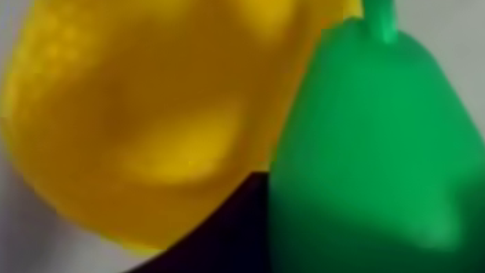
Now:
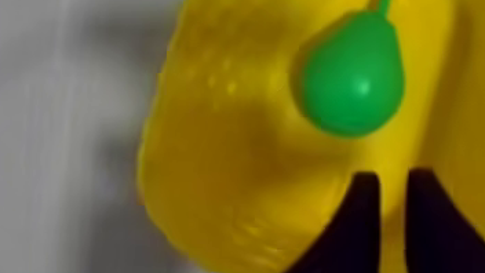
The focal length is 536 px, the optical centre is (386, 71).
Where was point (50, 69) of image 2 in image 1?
out of view
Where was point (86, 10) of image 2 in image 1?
out of view
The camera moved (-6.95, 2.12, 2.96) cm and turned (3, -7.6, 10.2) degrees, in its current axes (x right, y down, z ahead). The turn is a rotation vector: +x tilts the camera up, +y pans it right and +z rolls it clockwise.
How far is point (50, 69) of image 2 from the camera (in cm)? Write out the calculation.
Same point in image 1: out of view, so can't triangulate
Estimated depth: about 37.9 cm
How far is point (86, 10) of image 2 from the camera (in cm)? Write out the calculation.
Same point in image 1: out of view, so can't triangulate
Estimated depth: about 38.7 cm
